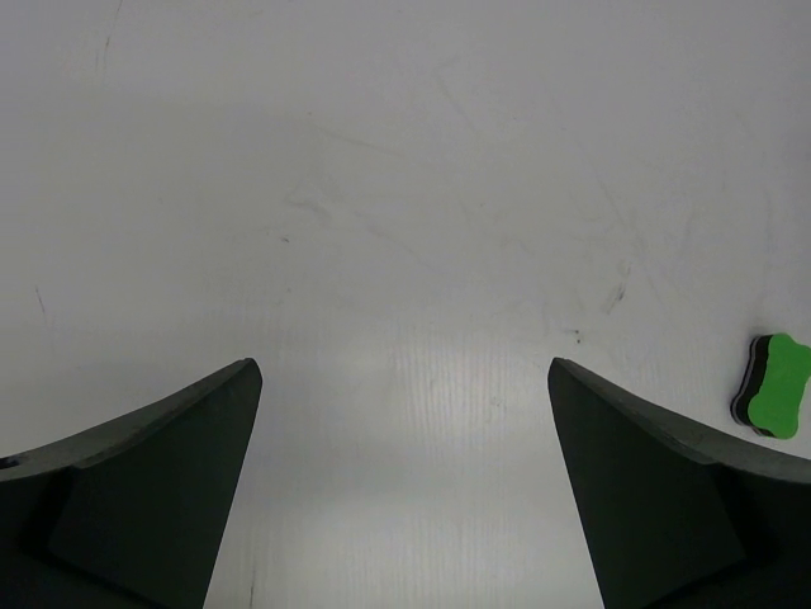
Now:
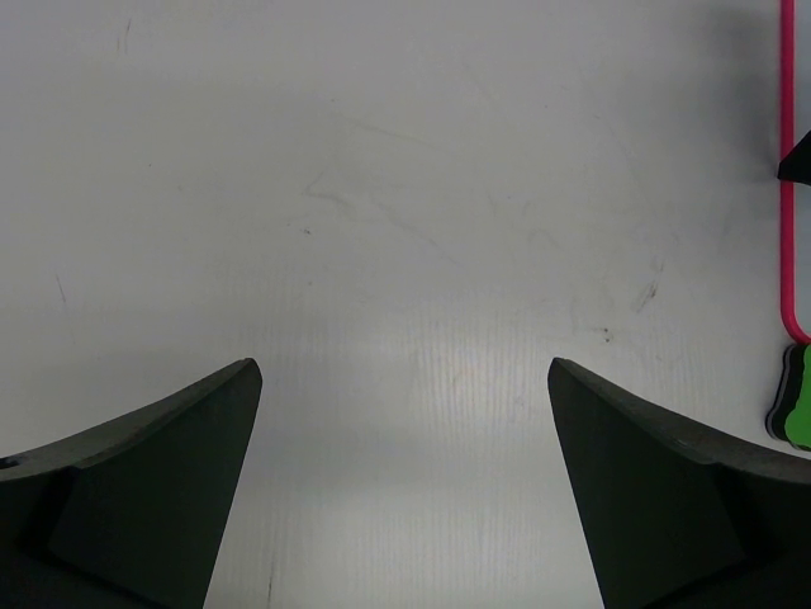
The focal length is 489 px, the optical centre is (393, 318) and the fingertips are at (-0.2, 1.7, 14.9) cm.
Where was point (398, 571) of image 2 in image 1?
[379, 573]
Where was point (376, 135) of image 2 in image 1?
[352, 146]
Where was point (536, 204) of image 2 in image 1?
[508, 213]
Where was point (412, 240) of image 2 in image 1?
[389, 247]
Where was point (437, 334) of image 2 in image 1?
[414, 338]
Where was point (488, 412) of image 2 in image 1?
[465, 414]
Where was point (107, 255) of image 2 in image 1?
[87, 267]
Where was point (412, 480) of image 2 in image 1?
[392, 483]
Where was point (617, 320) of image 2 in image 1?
[588, 322]
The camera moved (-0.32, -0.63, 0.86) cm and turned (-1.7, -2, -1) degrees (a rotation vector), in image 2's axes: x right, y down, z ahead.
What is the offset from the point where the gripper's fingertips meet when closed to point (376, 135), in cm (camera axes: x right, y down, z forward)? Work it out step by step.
Match in image 1: (352, 146)
Lens distortion: small
Corrected for the turn = (352, 146) rotated by (1.7, 2, 1) degrees = (372, 129)
Disparity in y = 129 − 135 = -6 px, too small to triangulate
Depth ≈ 33.1 cm
Right of the camera ≈ -1.1 cm
Down from the camera ≈ -12.6 cm
Offset = (right, down, depth) − fingertips = (-1.1, -12.6, 33.1) − (-0.2, 1.7, 14.9) = (-0.9, -14.3, 18.2) cm
Is that point where the fingertips would close? no
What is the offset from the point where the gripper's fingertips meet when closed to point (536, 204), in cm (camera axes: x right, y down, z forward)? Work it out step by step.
Match in image 1: (508, 213)
Lens distortion: small
Corrected for the turn = (508, 213) rotated by (1.7, 2, 1) degrees = (529, 199)
Disparity in x = 529 − 536 = -7 px, too small to triangulate
Depth ≈ 33.4 cm
Right of the camera ≈ 10.0 cm
Down from the camera ≈ -7.9 cm
Offset = (right, down, depth) − fingertips = (10.0, -7.9, 33.4) − (-0.2, 1.7, 14.9) = (10.2, -9.6, 18.5) cm
Is that point where the fingertips would close? no
